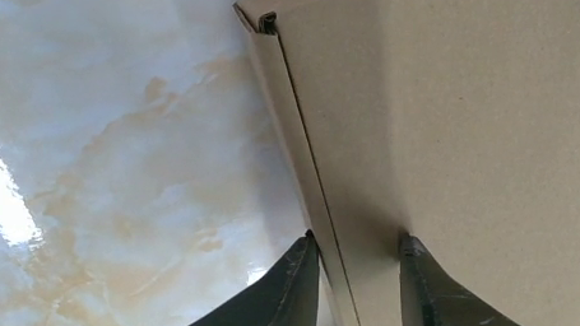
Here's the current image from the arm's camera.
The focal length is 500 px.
Query: Robot, is the cardboard at pixel <525, 96> under 6in from your finger tips?
[1] Yes [2] No
Result: [1]
